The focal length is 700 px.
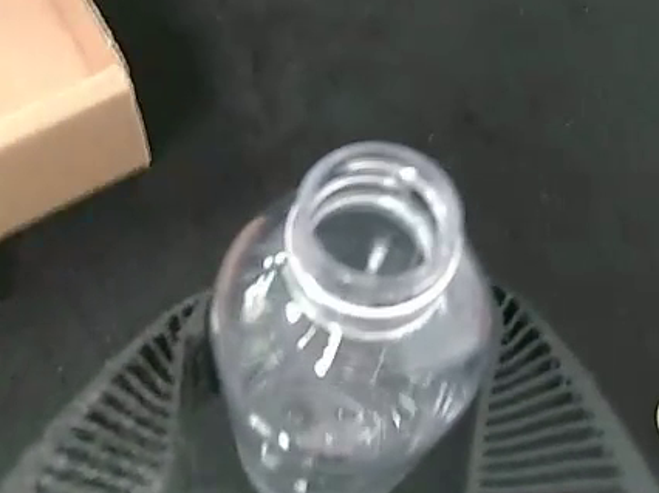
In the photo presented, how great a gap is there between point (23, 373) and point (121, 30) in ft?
0.38

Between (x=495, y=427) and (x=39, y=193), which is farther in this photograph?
(x=39, y=193)

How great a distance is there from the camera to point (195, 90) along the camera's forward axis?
236mm

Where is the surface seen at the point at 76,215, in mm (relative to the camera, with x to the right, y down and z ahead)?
(-80, -10, 222)

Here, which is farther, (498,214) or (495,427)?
(498,214)

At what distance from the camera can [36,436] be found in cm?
20.6

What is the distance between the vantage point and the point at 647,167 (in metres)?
0.25

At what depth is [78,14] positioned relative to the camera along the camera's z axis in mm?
193

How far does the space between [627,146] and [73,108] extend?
186 mm

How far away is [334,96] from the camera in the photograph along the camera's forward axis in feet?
0.79

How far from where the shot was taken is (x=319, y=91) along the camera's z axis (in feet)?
0.79

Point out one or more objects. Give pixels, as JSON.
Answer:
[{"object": "upright bottle", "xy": [353, 346]}]

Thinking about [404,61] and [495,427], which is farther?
[404,61]

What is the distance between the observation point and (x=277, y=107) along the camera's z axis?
23.8cm

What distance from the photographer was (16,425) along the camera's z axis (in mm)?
206

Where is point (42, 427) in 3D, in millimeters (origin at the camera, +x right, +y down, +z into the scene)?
(-83, 52, 207)

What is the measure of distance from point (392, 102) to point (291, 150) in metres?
0.04
